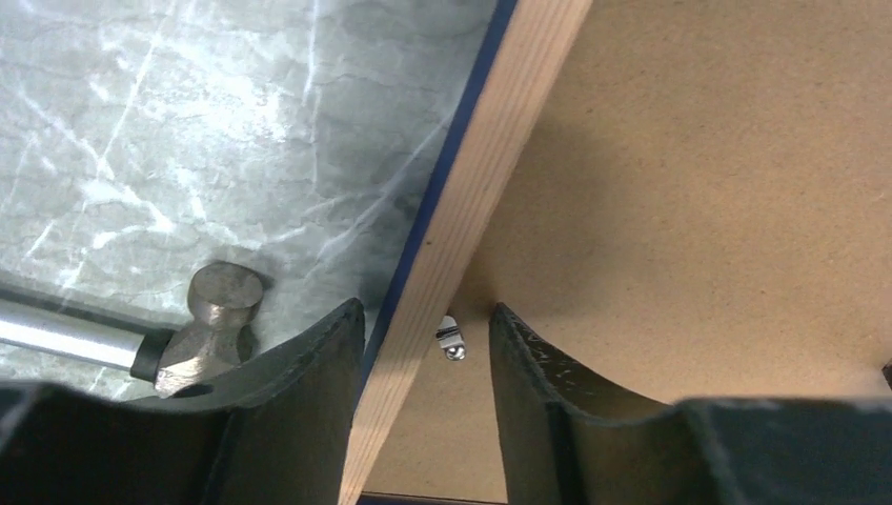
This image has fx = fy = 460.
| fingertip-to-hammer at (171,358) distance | 8.0 centimeters. |
